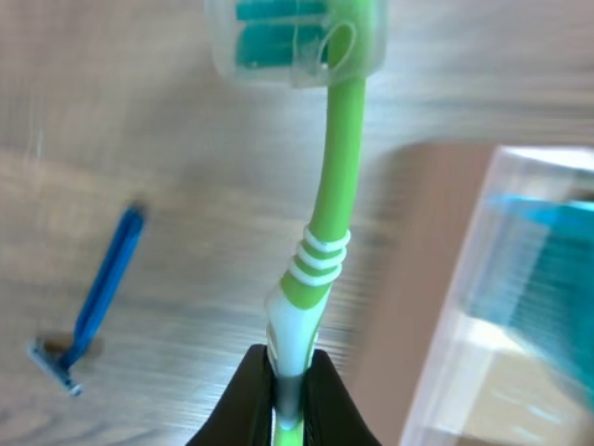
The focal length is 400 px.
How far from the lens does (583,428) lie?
0.949 ft

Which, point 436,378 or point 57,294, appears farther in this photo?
point 436,378

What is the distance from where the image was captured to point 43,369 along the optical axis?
0.250 metres

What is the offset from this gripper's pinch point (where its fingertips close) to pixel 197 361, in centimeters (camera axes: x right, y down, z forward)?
(-6.1, 5.5, 16.2)

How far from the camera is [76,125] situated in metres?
0.225

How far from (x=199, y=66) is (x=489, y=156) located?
7.14 inches

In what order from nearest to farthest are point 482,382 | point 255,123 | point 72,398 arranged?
point 255,123, point 72,398, point 482,382

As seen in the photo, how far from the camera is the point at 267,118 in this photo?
0.768ft

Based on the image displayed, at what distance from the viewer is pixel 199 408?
10.38 inches

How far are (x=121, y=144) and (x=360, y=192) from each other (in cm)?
14.4

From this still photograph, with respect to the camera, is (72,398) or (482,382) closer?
(72,398)

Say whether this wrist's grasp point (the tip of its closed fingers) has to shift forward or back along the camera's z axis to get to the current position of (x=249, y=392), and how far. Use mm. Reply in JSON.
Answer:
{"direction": "back", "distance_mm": 26}

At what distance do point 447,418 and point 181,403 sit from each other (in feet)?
0.599

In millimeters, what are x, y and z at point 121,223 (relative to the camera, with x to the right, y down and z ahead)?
(-103, 0, 232)

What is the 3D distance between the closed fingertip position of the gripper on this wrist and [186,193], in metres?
0.164

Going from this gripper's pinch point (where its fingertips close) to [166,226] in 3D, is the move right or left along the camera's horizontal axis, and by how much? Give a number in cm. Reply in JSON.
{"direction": "left", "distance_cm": 7.5}

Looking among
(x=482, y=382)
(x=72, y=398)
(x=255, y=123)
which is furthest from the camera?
(x=482, y=382)

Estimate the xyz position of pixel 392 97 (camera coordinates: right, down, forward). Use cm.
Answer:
(5.6, -7.4, 23.9)

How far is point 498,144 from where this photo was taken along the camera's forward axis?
0.249 m

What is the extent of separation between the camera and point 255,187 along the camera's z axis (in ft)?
0.790

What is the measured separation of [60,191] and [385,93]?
0.200 metres

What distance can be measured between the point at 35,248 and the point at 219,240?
0.111 metres

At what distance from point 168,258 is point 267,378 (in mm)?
178

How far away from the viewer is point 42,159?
22.7cm

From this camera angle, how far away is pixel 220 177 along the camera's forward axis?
0.780 ft

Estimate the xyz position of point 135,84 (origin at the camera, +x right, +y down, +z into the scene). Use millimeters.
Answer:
(-92, -78, 224)
